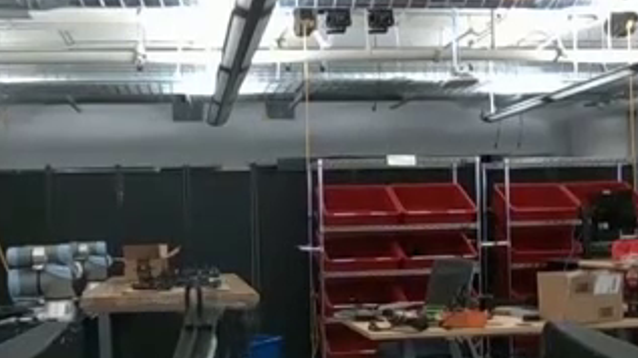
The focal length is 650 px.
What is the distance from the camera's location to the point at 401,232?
4741 millimetres

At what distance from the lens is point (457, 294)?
144.84 inches

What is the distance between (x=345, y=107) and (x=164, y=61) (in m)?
1.489

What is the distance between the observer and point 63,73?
4825 millimetres

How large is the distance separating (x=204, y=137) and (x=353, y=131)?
47.26 inches

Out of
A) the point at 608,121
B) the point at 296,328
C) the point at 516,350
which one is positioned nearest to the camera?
the point at 516,350

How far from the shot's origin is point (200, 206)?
469.9cm

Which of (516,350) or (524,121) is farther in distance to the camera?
(524,121)

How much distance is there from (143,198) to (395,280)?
1.900 metres

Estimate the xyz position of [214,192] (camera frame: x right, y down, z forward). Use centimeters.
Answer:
(-78.3, 10.0, 476.6)

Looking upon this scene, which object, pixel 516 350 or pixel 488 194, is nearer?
pixel 516 350

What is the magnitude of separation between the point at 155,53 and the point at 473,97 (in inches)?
101.48

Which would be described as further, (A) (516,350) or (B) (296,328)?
(B) (296,328)

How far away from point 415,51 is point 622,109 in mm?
1880

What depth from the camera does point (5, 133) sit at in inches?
196.10

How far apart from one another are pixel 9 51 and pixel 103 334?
9.432 ft

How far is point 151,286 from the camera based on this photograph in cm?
300.4

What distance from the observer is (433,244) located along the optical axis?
4.769 m

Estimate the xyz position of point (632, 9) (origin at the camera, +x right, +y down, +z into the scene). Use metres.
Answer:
(1.946, -1.053, 4.431)

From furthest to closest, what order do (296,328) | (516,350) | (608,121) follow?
1. (608,121)
2. (296,328)
3. (516,350)

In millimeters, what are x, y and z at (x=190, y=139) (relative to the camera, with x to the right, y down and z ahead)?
(-1047, -311, 5196)

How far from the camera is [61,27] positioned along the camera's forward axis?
465.3 centimetres

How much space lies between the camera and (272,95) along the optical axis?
5.290 m
